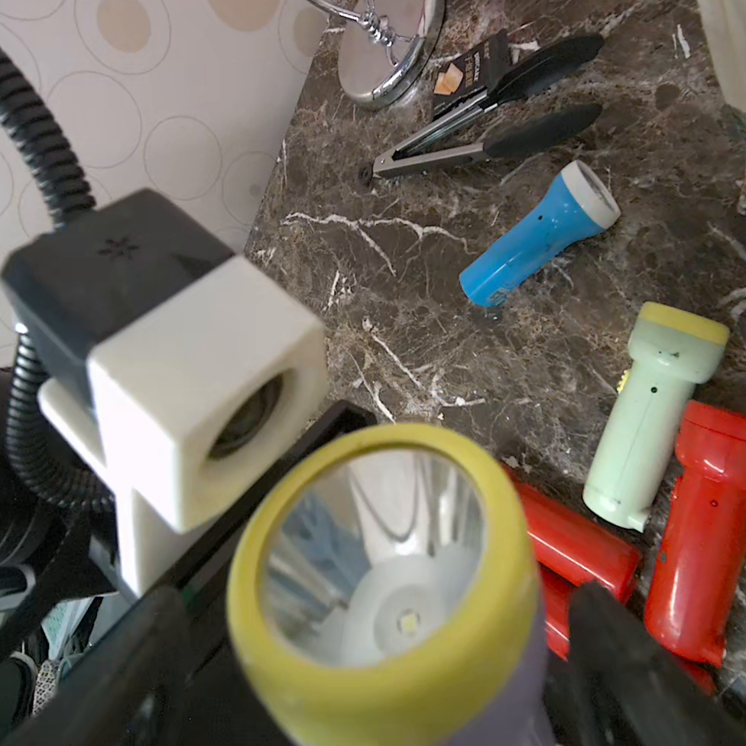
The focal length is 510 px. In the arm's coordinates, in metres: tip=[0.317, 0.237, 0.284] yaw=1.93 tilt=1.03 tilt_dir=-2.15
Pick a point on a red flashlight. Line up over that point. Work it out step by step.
Red flashlight: pixel (579, 549)
Where the gripper would land: (713, 538)
Gap right in the image: about -0.070 m
Gap up in the image: about -0.010 m
Image right, in the arm's axes = (cos(yaw), sin(yaw)) = (cos(1.93), sin(1.93)) = (-0.352, 0.936)
Image up, in the arm's axes = (-sin(yaw), cos(yaw)) = (-0.936, -0.352)
Move = gap right * image right + gap up * image up = -0.070 * (-0.352, 0.936) + (-0.010) * (-0.936, -0.352) = (0.034, -0.062) m
New position = tip + move = (0.317, 0.237) + (0.034, -0.062) = (0.351, 0.175) m
Distance to move = sqrt(0.034^2 + (-0.062)^2) = 0.071 m
Lined up before the move (within 0.02 m)? 0.071 >= 0.02, so no
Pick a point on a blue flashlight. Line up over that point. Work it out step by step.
Blue flashlight: pixel (574, 212)
Where the gripper would land: (713, 538)
Gap right in the image: about -0.046 m
Gap up in the image: about 0.184 m
Image right, in the arm's axes = (cos(yaw), sin(yaw)) = (cos(1.93), sin(1.93)) = (-0.352, 0.936)
Image up, in the arm's axes = (-sin(yaw), cos(yaw)) = (-0.936, -0.352)
Move = gap right * image right + gap up * image up = -0.046 * (-0.352, 0.936) + 0.184 * (-0.936, -0.352) = (-0.156, -0.108) m
New position = tip + move = (0.317, 0.237) + (-0.156, -0.108) = (0.161, 0.129) m
Distance to move = sqrt((-0.156)^2 + (-0.108)^2) = 0.190 m
Lined up before the move (within 0.02 m)? 0.190 >= 0.02, so no
